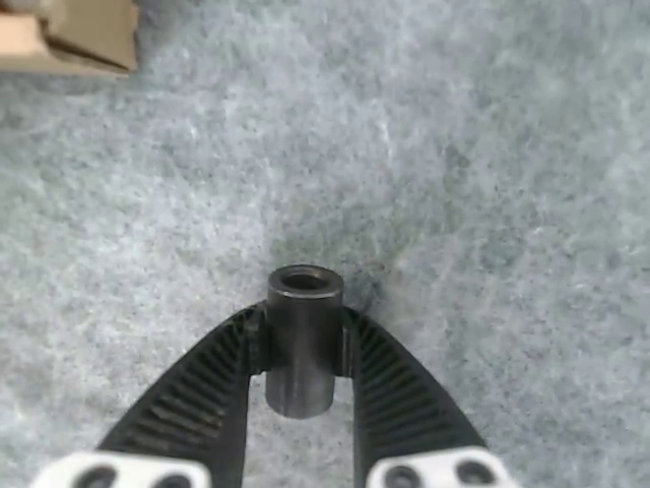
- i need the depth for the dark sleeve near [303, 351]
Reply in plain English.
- I'd estimate 4.3 in.
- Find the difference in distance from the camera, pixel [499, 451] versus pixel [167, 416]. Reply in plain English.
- Pixel [499, 451] is 2.1 in farther back.
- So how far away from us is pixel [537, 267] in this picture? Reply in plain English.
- Looks like 5.0 in.
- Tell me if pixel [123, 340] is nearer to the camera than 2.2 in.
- no
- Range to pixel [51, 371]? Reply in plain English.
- The camera is 5.0 in from pixel [51, 371].
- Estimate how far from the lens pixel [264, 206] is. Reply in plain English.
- Approximately 4.7 in.
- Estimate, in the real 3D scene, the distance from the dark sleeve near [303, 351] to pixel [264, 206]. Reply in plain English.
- It comes to 1.5 in.
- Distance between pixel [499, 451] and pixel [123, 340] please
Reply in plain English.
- It's about 4.5 in.
